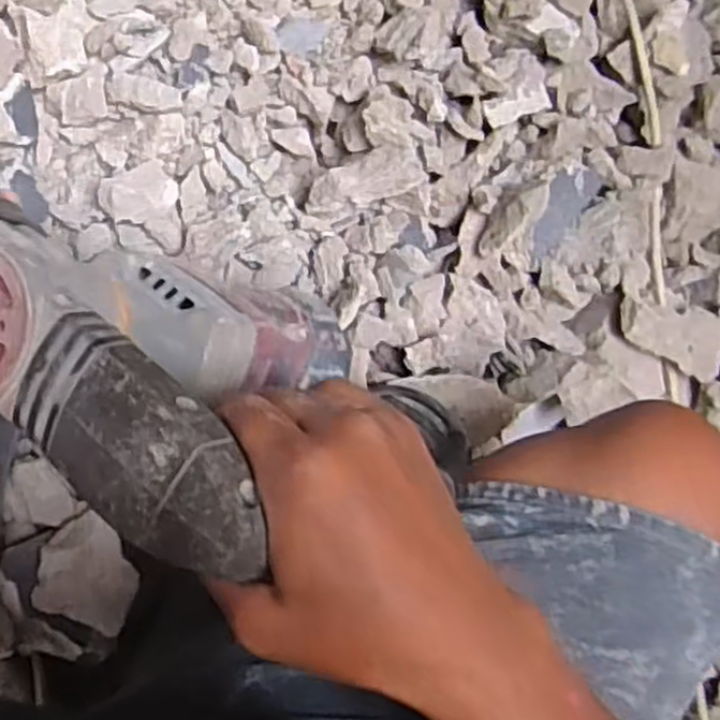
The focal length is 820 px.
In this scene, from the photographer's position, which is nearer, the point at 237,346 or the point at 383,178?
the point at 237,346

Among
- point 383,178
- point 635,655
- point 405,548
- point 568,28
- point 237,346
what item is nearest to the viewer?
point 405,548

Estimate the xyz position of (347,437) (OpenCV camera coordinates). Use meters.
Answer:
(-0.006, 0.026, 0.305)

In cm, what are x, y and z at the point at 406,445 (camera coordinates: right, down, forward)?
(1.6, 3.1, 33.3)

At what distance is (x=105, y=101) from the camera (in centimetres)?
61.0

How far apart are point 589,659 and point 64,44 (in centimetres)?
53.0

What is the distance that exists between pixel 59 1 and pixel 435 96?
0.305 metres

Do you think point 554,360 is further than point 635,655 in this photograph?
Yes

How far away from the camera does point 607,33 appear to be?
725 mm

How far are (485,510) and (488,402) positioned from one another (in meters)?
0.190

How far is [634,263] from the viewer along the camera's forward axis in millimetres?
686

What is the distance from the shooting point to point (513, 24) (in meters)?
0.658

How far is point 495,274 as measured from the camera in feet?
2.196

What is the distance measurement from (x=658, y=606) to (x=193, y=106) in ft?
1.492

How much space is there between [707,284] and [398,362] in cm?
32.4

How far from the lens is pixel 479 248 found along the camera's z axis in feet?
2.082

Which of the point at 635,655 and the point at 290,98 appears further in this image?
the point at 290,98

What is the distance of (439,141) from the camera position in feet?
2.096

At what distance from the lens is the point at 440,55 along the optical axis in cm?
67.0

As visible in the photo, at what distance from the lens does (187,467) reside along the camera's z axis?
301 millimetres

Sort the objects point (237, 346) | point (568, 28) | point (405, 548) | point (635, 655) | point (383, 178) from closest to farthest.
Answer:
point (405, 548)
point (237, 346)
point (635, 655)
point (383, 178)
point (568, 28)

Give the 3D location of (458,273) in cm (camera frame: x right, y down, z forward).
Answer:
(7.4, -7.1, 64.7)

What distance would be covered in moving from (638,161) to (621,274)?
0.305ft
